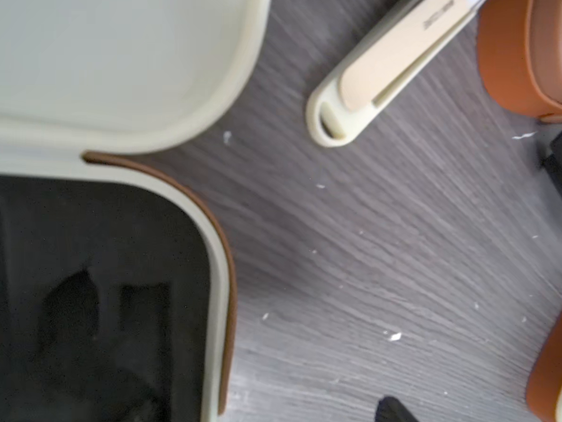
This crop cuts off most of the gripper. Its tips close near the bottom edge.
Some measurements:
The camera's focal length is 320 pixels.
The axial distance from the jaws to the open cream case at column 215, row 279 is 1.5 centimetres.
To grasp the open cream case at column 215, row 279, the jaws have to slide left.
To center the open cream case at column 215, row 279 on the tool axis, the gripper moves 1.3 centimetres to the left and 3.7 centimetres up.
